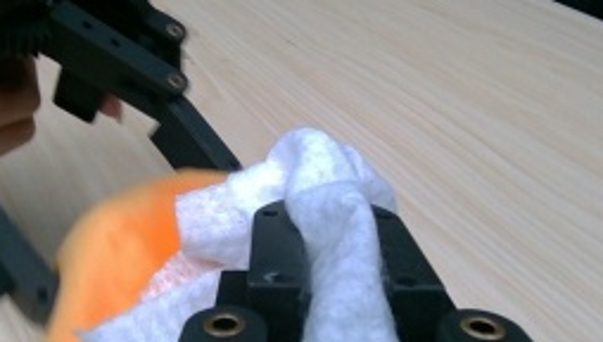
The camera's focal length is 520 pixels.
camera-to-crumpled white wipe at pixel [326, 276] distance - 8 centimeters.
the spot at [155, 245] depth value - 12 centimeters.
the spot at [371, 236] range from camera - 9 centimeters.
